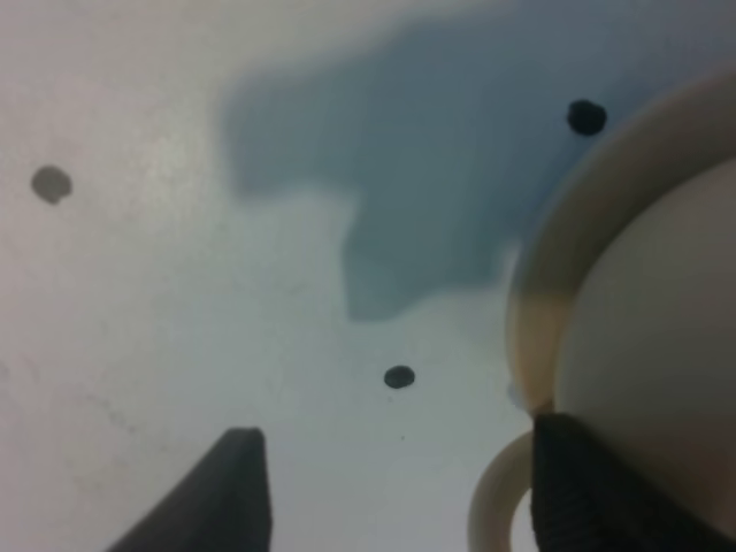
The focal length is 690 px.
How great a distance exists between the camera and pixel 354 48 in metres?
0.13

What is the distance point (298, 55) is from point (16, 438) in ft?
0.38

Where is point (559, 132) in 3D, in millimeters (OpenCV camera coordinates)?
(37, -28, 133)

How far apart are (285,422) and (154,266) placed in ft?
0.16

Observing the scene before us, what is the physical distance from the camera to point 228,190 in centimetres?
13.9

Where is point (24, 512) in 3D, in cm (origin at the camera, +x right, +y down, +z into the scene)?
(-8.9, 6.0, 18.2)

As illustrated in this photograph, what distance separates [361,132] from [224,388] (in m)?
0.07

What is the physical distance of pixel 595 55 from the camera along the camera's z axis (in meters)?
0.13

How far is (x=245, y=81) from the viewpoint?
12.9 cm

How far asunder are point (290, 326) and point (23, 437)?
0.07 metres

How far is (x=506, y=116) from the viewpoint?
132 mm

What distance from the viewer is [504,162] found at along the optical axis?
136mm

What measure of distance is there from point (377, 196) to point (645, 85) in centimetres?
5.4

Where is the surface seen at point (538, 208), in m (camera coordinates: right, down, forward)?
(0.035, -0.014, 0.140)

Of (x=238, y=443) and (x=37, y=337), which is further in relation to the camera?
(x=37, y=337)

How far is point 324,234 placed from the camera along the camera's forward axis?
0.469 ft

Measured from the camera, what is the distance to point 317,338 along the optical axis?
0.15m

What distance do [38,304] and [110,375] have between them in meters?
0.02

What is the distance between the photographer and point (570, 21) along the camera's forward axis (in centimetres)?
12.5

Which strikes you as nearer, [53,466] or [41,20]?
[41,20]

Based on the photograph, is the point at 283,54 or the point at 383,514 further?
the point at 383,514
